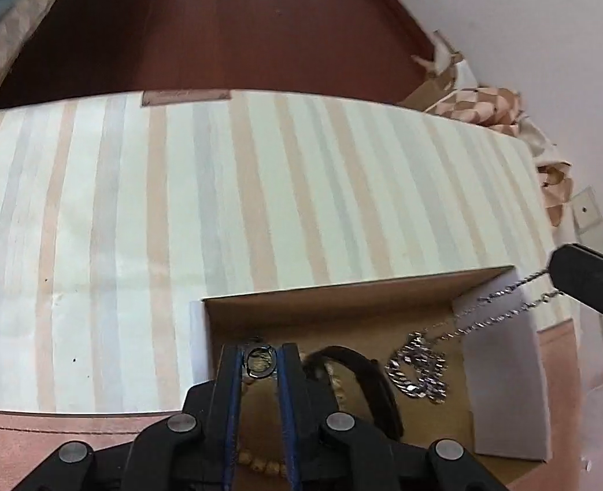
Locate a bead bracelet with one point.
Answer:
[259,465]

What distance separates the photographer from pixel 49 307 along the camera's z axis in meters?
0.180

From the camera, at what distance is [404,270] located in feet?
0.802

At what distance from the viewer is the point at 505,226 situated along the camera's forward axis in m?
0.288

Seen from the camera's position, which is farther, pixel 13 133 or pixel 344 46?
pixel 344 46

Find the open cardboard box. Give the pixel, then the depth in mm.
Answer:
(508, 372), 181 mm

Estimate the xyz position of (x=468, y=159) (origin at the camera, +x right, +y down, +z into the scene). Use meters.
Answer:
(0.163, -0.083, 0.310)

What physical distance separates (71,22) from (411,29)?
1.300m

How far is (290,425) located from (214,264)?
148 mm

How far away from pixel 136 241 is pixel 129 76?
87.9 centimetres

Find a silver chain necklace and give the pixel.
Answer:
(422, 367)

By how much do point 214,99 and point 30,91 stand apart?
93.7 centimetres

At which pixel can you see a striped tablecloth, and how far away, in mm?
(195, 216), 227 mm

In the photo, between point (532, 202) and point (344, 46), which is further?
point (344, 46)

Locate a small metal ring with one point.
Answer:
(257,364)

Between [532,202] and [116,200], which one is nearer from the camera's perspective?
[116,200]

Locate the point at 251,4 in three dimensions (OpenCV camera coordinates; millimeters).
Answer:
(-158, -910, 1104)

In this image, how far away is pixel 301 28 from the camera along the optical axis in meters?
1.084

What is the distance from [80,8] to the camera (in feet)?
3.140

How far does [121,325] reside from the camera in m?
0.188

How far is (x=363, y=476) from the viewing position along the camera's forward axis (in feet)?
0.201

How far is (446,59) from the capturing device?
29.99 inches

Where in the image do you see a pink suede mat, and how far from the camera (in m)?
[22, 453], 0.138 m
